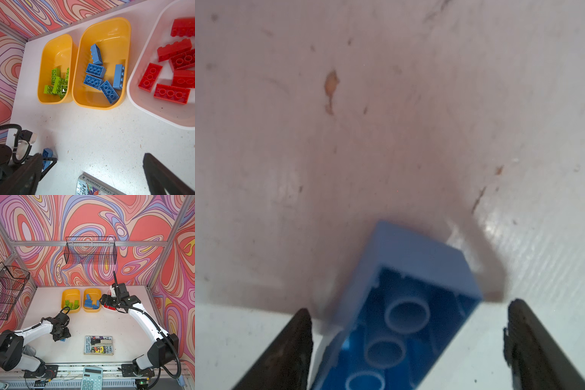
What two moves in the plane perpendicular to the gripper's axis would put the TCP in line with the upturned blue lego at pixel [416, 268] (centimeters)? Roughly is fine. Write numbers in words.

right by one centimetre, then up by three centimetres

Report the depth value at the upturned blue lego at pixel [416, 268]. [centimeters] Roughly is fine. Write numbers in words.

seven centimetres

